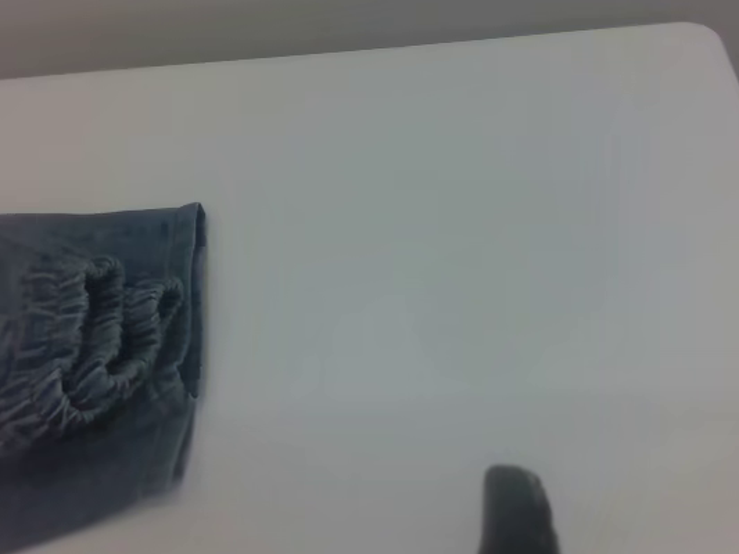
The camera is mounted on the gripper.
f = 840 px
What's the depth to the table seen at column 477, row 237? About 571 millimetres from the camera.
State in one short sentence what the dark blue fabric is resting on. The dark blue fabric is resting on the white table.
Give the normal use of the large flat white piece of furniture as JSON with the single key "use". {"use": "holding items on a flat surface for work or other activities"}
Compare the depth of the surface at column 311, row 216 and the surface at column 605, row 366; which is closer to the camera? The surface at column 605, row 366 is closer to the camera.
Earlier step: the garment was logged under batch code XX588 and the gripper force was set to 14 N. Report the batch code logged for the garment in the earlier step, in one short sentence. The garment was logged under batch code XX588.
Between the surface at column 215, row 439 and the table seen at column 477, row 237, how far is it? About 219 millimetres.
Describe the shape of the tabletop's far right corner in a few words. Smoothly rounded
